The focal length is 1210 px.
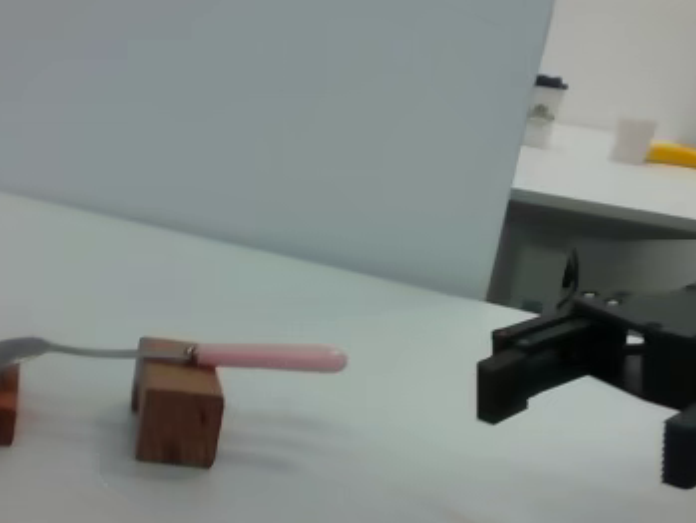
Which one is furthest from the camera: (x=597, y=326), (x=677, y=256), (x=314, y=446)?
(x=677, y=256)

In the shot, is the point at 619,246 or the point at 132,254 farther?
the point at 619,246

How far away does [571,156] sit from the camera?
1889 mm

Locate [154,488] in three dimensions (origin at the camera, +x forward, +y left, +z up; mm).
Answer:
(430, 69, -81)

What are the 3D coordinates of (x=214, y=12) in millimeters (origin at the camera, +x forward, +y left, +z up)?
(808, 89, 166)

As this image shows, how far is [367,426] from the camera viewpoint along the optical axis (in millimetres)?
536

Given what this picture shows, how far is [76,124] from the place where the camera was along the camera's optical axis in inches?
33.01

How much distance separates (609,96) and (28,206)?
4.880ft

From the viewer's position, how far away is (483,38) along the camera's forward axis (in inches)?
31.01

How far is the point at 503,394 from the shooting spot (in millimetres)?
367

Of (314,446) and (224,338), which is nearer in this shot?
(314,446)

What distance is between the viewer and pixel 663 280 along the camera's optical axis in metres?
1.555

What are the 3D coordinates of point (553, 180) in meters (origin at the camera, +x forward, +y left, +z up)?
(1.611, -0.265, 0.105)

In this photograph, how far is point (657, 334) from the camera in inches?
14.18

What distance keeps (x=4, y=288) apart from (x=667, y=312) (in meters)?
0.378

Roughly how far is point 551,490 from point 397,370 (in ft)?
0.450

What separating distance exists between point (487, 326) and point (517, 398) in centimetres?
37.8

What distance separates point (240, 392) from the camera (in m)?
0.544

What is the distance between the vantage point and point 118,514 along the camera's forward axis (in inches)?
15.94

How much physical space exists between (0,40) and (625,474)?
1.728 feet

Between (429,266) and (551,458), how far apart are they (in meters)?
0.293

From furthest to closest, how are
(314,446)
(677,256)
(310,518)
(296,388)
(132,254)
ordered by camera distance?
1. (677,256)
2. (132,254)
3. (296,388)
4. (314,446)
5. (310,518)
